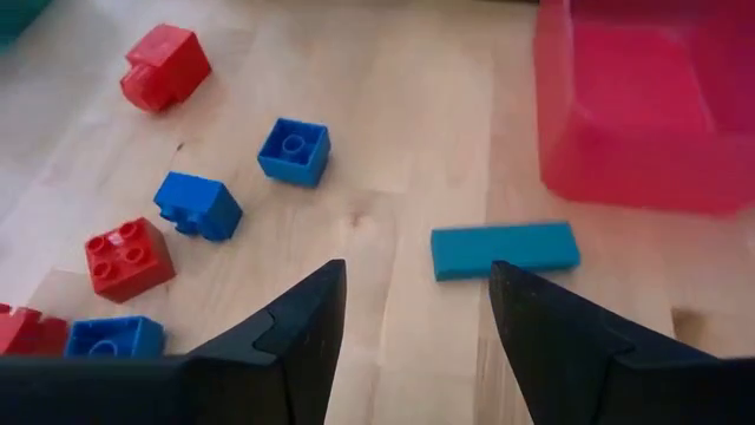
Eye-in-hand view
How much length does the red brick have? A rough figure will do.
62 mm or so.
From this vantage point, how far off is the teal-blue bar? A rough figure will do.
Roughly 192 mm.
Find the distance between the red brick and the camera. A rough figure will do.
The depth is 250 mm.
